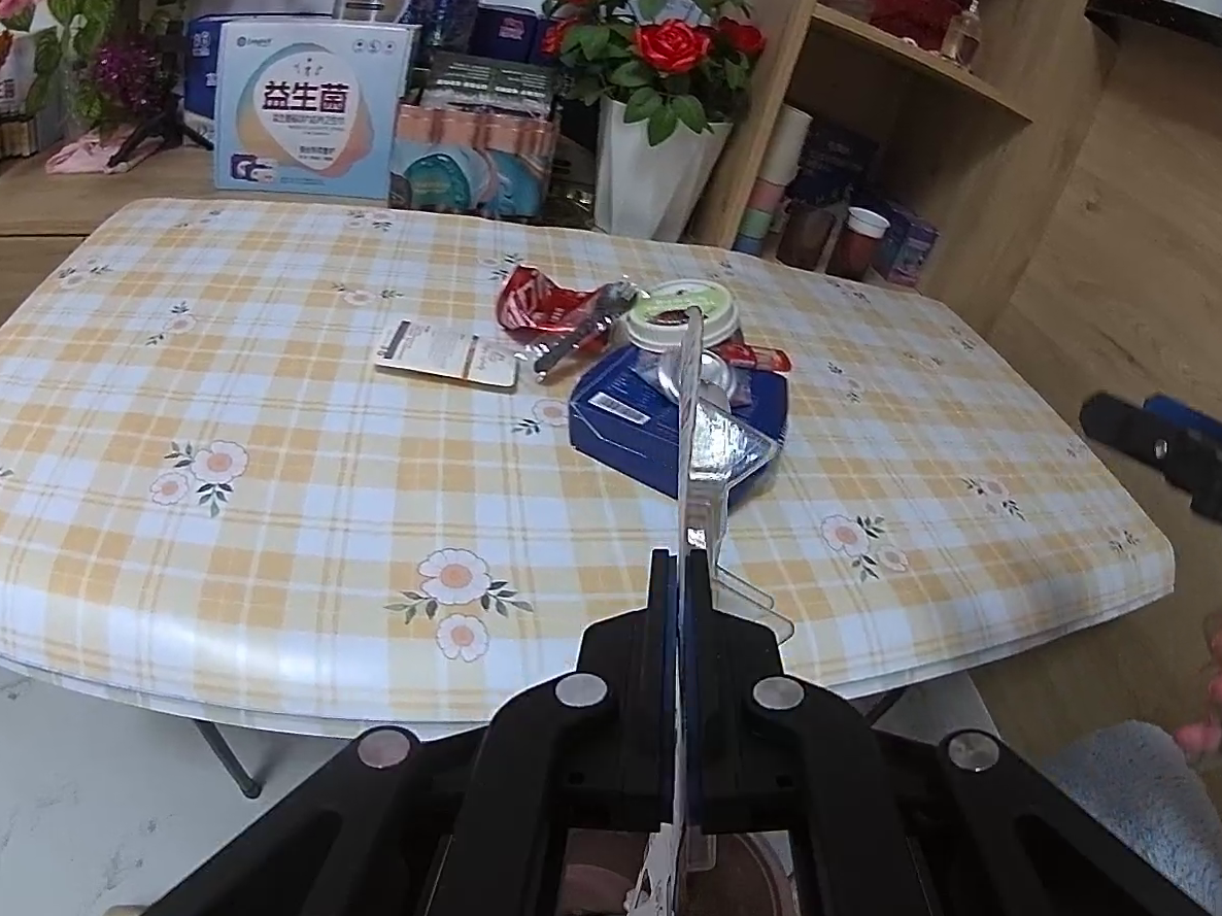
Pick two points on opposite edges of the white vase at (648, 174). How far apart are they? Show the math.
True span ≈ 14.0 cm
Edges: (599, 165), (703, 185)
Apparent span = √((703 − 599)² + (185 − 165)²) = 106 px
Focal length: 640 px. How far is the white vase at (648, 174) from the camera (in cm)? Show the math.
Distance = focal length × true span ÷ apparent span = 640 × 14.0 ÷ 106 = 84.5 cm
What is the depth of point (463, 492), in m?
0.376
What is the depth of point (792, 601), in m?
0.380
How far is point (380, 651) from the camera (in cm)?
27.3
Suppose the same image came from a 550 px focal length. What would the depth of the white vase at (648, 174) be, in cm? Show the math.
Distance = focal length × true span ÷ apparent span = 550 × 14.0 ÷ 106 = 72.6 cm
